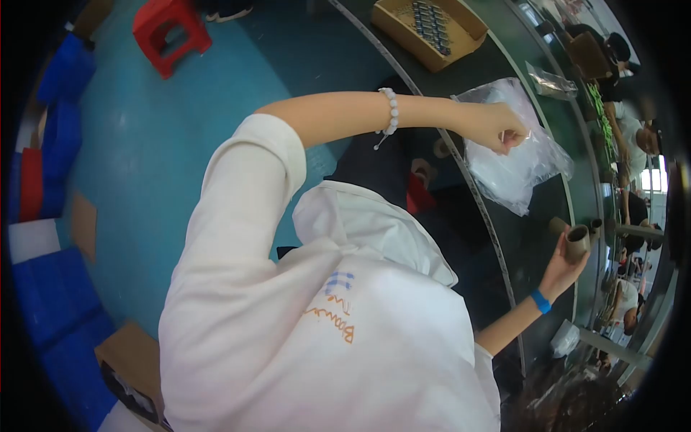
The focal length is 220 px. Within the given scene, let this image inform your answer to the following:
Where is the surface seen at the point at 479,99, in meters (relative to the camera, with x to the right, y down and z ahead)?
(0.237, -0.205, 0.305)

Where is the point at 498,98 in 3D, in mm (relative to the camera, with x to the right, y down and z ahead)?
(295, -225, 313)

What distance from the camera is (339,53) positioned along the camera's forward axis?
101.6 centimetres

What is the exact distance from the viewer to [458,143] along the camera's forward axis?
0.33 metres

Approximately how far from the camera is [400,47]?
0.31 m

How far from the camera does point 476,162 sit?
33.0 cm

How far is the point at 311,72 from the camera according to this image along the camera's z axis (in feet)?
3.42

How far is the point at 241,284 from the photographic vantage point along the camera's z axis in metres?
0.11

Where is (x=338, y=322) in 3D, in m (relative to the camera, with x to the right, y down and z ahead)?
(-0.007, 0.079, 0.146)

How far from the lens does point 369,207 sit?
1.325 feet

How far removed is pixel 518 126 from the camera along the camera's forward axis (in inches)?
8.71

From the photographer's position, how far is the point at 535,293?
289mm
